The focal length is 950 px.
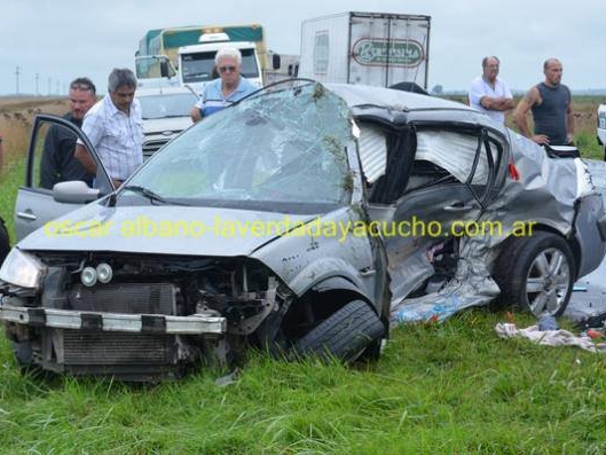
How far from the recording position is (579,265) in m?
7.10

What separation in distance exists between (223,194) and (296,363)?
4.01ft

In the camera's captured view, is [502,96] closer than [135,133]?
No

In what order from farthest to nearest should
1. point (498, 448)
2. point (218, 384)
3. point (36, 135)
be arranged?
point (36, 135) > point (218, 384) > point (498, 448)

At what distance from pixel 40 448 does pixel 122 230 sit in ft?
4.06

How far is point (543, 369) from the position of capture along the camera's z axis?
16.5 feet

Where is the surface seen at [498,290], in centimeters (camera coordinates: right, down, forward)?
(131, 42, 635)

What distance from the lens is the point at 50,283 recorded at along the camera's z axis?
193 inches

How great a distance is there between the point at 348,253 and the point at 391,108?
1.35 m

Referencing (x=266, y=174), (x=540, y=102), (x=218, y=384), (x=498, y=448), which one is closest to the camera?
(x=498, y=448)

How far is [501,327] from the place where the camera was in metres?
5.99

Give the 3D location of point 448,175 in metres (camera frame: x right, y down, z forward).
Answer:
(0.98, -0.35, 6.42)

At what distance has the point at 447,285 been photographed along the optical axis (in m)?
6.38

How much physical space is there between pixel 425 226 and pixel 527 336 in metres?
0.97

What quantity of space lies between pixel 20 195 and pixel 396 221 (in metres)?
2.69

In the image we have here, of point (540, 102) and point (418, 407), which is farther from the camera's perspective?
point (540, 102)

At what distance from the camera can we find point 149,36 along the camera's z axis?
3273 centimetres

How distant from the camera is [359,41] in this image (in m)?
21.2

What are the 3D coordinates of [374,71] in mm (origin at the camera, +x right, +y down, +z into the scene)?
(1605, -3521, 21440)

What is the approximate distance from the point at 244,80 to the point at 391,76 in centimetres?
1319

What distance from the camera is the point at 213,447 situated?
4024mm

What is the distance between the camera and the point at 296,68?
28968 mm

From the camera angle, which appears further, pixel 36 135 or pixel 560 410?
pixel 36 135
